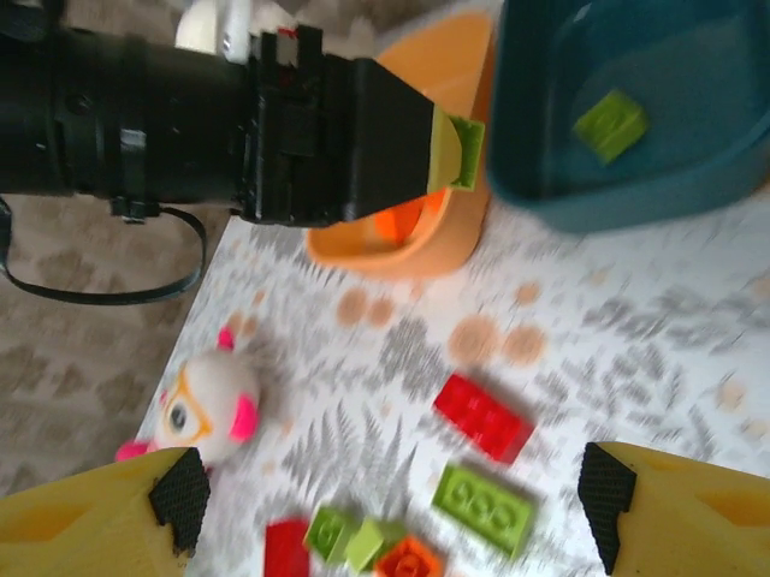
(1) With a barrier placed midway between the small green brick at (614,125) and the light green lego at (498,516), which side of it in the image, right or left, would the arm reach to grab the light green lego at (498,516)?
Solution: Left
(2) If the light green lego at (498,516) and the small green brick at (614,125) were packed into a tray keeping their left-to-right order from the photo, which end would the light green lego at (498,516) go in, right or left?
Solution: Left
